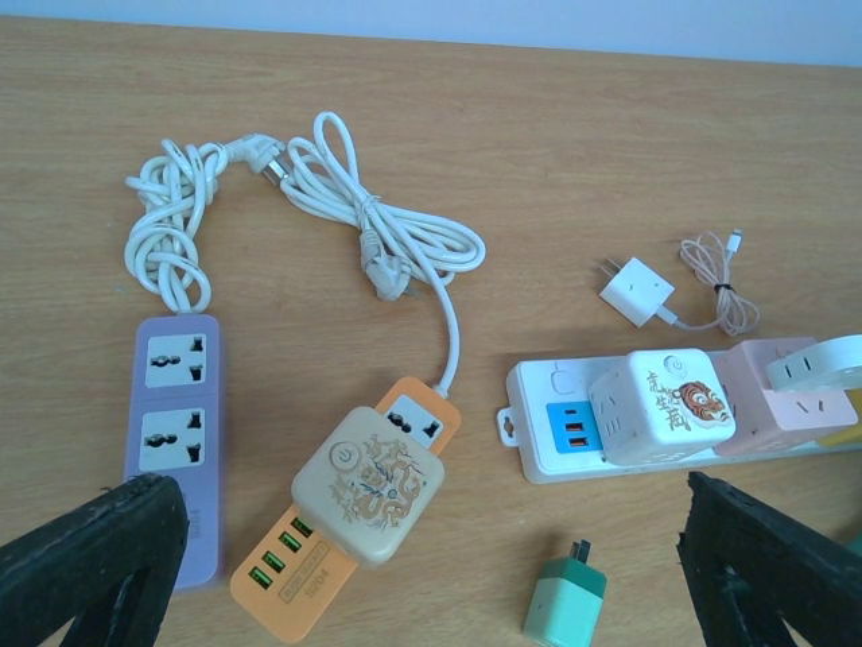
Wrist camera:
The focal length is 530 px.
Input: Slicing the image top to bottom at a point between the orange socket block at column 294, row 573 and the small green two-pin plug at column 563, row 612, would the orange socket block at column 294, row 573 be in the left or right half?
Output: left
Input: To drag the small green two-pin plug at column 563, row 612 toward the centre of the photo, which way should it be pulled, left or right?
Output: left
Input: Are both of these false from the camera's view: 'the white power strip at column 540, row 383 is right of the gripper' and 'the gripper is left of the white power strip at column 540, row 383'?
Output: no
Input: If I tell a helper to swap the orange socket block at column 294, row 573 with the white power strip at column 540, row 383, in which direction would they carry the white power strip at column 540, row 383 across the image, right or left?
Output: left
